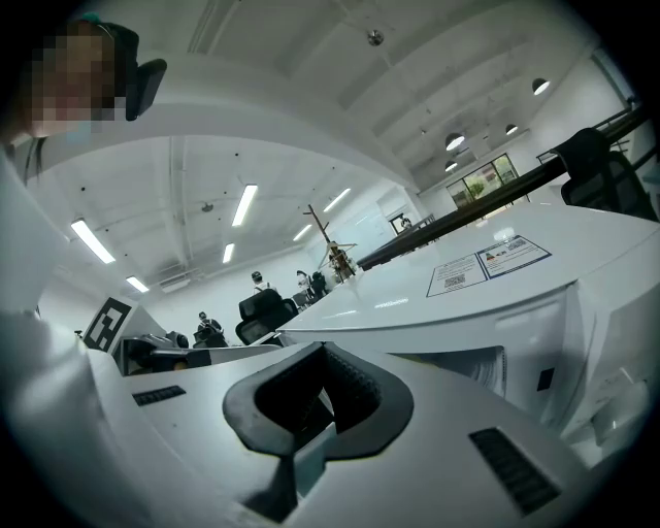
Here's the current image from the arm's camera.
Has the spot at column 301, row 158 got more than 4 metres of space between it and the camera?
Answer: No.
Distance, the spot at column 442, row 359 to the spot at column 318, row 330? In meters, please. Number only.
Answer: 0.27
Does the spot at column 200, row 171 appear deeper in the image than the spot at column 403, row 326?
Answer: Yes.
Which is further off, the spot at column 442, row 359 or the spot at column 318, row 330?
Answer: spot at column 442, row 359
